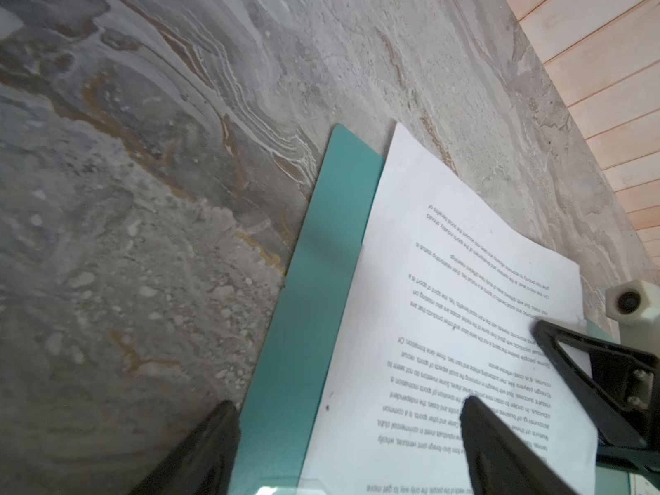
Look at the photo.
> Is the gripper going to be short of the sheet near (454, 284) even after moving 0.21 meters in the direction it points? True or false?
false
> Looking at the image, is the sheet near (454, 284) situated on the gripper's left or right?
right
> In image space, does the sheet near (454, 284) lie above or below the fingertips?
above
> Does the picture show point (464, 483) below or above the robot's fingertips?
below
